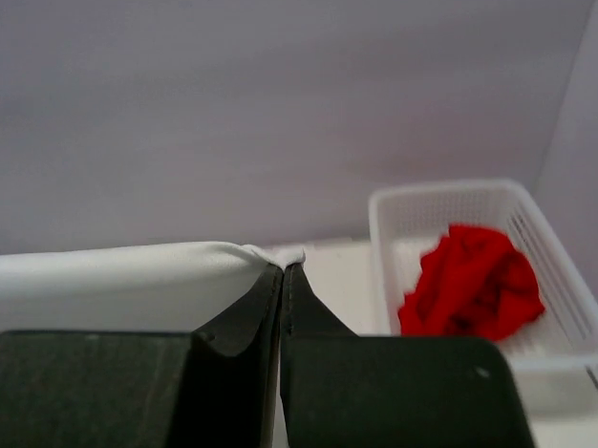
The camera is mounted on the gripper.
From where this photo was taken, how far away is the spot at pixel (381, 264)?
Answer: I'd say 22.7 inches.
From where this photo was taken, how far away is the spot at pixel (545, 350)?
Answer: I'd say 20.4 inches.
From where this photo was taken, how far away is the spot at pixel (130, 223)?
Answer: I'd say 30.4 inches.
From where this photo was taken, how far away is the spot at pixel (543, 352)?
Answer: I'd say 20.3 inches.
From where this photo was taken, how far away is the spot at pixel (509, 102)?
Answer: I'd say 22.7 inches.
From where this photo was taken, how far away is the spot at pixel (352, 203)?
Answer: I'd say 28.3 inches.
